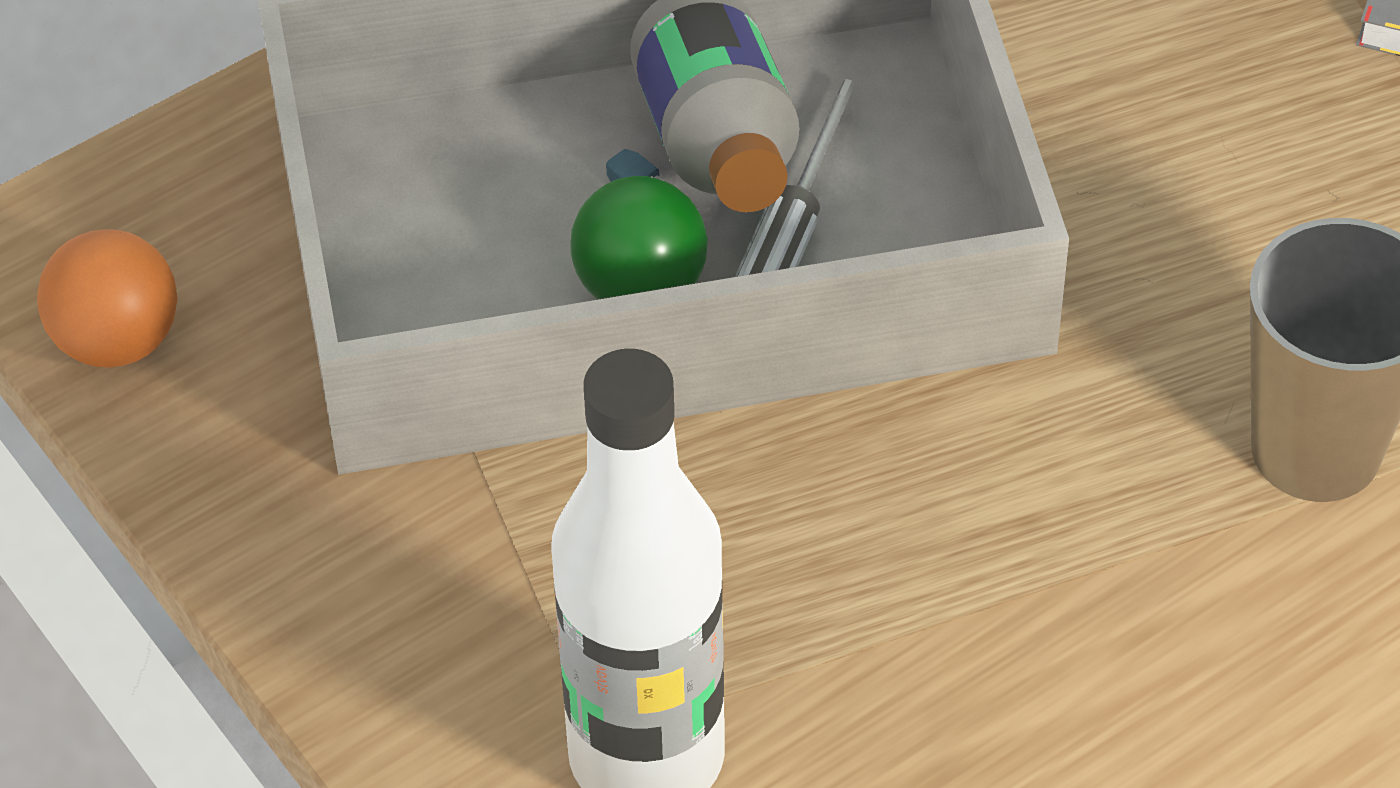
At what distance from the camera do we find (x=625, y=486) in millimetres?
1229

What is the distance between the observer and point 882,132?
5.167 feet

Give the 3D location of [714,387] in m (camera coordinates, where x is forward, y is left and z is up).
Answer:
(1.476, -0.006, 0.003)

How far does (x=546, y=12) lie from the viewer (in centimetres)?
156.4

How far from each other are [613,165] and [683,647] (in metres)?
0.322

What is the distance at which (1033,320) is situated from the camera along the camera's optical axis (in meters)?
1.483

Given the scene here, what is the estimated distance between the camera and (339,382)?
56.11 inches

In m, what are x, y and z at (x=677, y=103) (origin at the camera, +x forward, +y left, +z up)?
(1.498, 0.009, 0.120)

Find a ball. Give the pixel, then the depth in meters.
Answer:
(107, 298), 1.466 meters

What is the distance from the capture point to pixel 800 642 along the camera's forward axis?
4.661 feet

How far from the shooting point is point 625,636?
127.6cm

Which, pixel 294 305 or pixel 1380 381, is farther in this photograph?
pixel 294 305

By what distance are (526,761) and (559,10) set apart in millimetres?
351

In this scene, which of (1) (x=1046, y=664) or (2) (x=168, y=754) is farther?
(1) (x=1046, y=664)

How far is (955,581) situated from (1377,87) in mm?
324

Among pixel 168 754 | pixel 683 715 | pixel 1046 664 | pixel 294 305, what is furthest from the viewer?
pixel 294 305

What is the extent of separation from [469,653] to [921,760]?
0.596 feet

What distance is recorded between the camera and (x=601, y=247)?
1.479 metres
